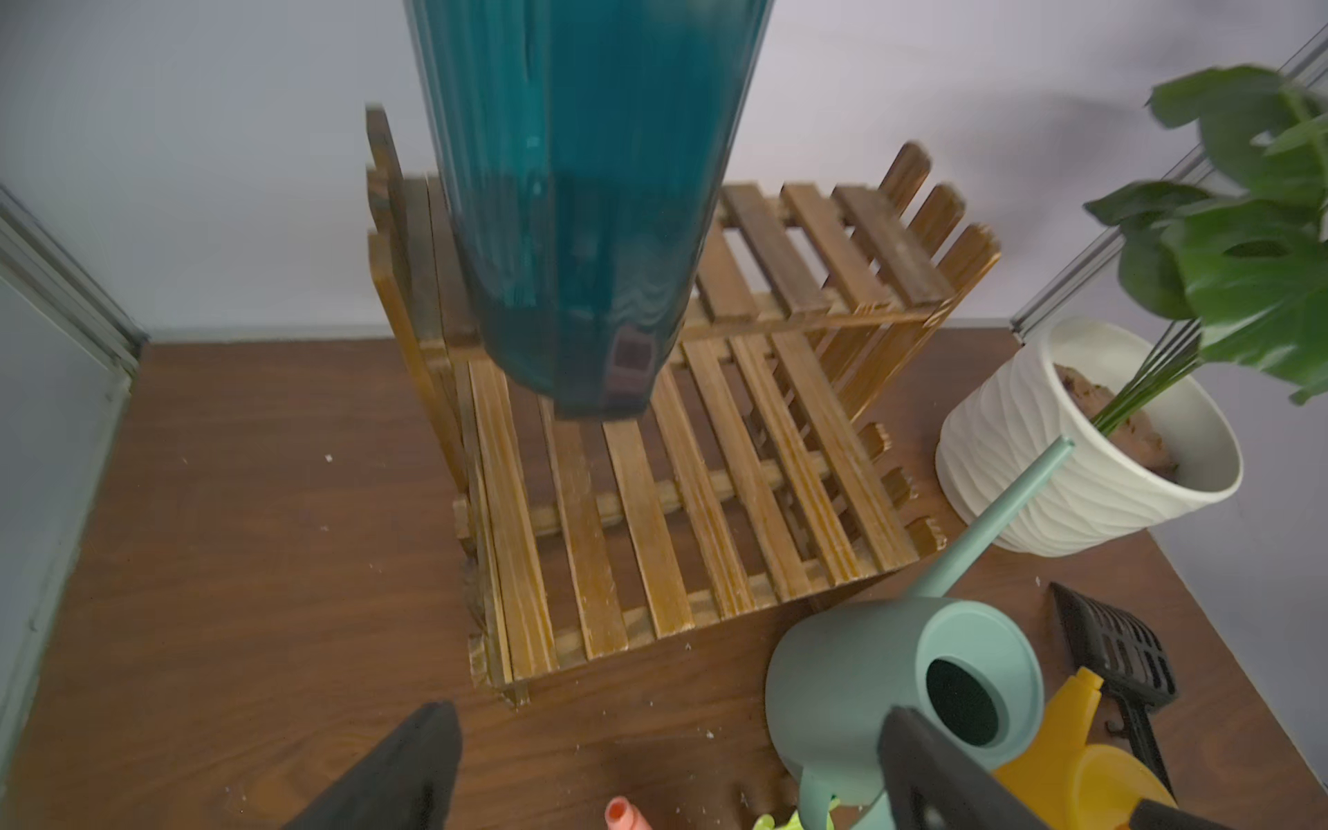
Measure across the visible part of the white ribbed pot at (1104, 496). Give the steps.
Actual size ≈ 20.0 cm
Edge pixels: (1041, 336), (1116, 536)
Size in the image = √((1116 − 1041)² + (536 − 336)²) = 214 px
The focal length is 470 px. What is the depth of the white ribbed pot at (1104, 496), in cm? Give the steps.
Depth = focal length × actual size ÷ size in the image = 470 × 20.0 ÷ 214 = 43.9 cm
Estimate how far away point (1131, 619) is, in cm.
52.2
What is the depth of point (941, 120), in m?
0.468
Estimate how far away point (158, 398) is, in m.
0.443
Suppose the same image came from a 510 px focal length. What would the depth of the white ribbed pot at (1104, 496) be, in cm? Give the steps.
Depth = focal length × actual size ÷ size in the image = 510 × 20.0 ÷ 214 = 47.7 cm
